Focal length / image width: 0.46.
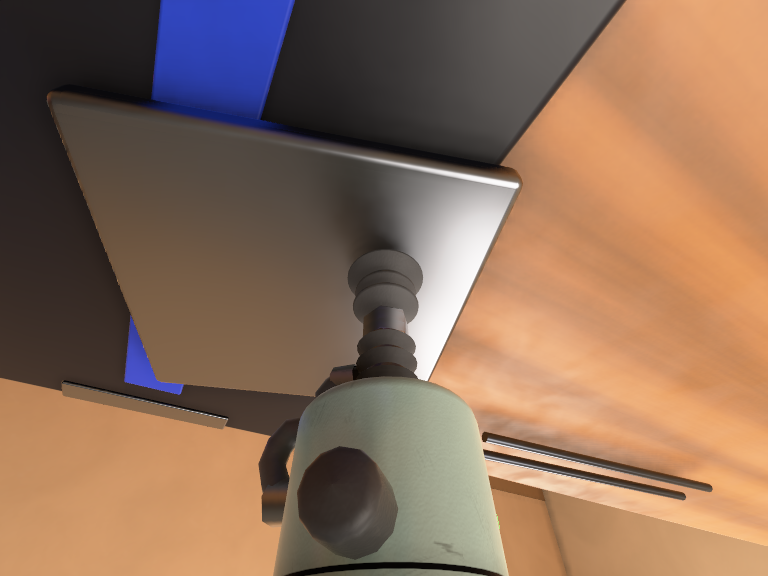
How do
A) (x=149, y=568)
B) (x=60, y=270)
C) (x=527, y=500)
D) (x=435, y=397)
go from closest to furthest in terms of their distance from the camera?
(x=435, y=397) → (x=60, y=270) → (x=149, y=568) → (x=527, y=500)

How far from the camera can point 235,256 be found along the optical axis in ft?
0.38

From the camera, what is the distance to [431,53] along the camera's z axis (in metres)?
0.09

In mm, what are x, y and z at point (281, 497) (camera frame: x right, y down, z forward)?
(-21, 42, 75)

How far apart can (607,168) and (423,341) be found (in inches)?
3.37

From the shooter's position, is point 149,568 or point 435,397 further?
point 149,568

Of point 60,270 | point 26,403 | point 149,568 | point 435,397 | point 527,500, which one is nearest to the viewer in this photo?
point 435,397

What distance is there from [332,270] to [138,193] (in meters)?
0.06

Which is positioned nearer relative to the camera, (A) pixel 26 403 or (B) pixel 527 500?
(A) pixel 26 403

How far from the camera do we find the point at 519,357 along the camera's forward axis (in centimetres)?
18.4

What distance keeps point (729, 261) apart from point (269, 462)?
0.18 m

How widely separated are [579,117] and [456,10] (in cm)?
4.9

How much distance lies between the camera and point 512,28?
0.281ft

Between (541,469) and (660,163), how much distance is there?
0.20m

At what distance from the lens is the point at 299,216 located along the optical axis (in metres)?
0.11

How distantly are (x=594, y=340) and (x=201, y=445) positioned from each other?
5.307 ft

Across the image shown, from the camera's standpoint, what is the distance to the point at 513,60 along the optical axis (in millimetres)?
90

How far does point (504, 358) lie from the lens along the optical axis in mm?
185

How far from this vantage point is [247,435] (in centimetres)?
155.5

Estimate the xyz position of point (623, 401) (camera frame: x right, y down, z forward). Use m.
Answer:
(0.139, 0.066, 0.213)

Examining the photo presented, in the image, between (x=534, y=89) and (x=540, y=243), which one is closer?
(x=534, y=89)

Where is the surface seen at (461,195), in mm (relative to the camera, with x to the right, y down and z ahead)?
(21, -26, 102)

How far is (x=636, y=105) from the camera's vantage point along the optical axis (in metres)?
0.10
